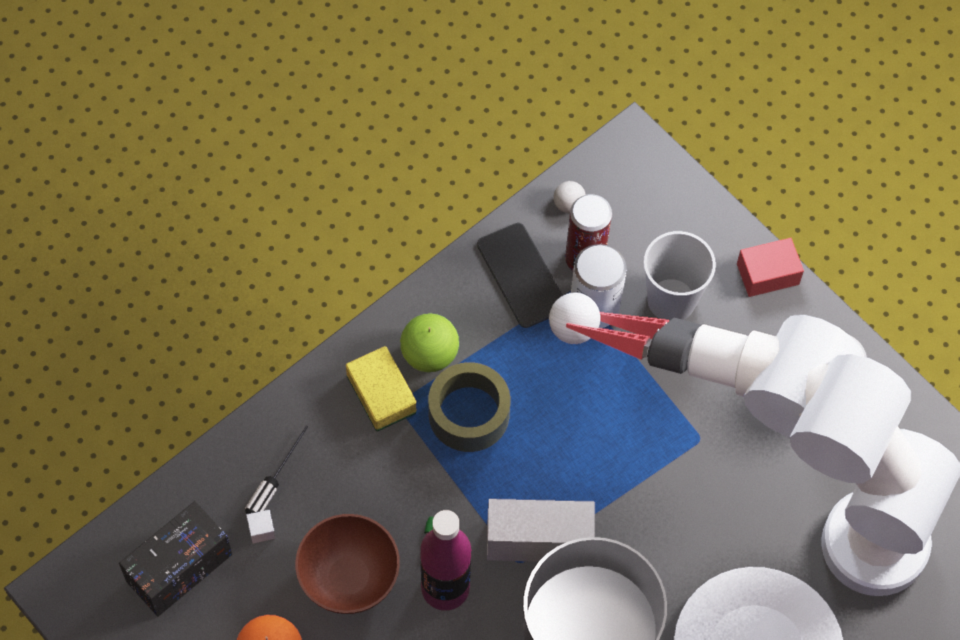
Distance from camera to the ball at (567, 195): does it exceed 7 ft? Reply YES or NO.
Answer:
YES
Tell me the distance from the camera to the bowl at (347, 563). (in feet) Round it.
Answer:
9 ft
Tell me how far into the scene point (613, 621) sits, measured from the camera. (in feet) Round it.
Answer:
9 ft
